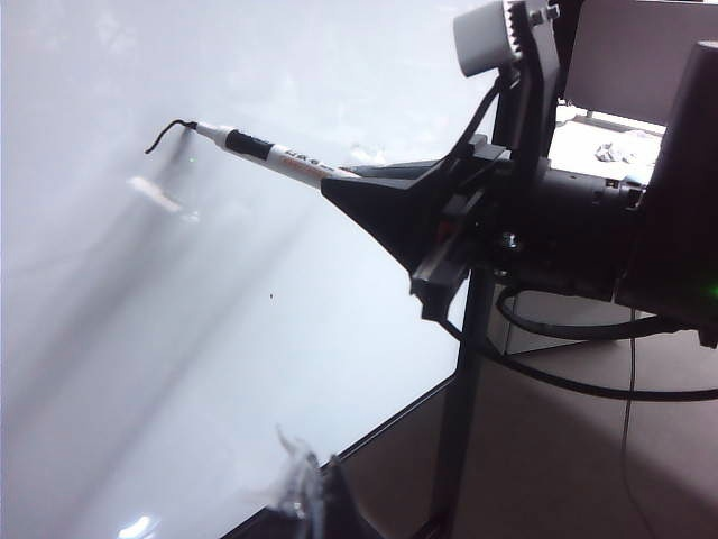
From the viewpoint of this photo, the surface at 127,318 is 0.330 m away.
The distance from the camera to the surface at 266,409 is 0.458 m.
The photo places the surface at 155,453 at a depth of 0.390 m.
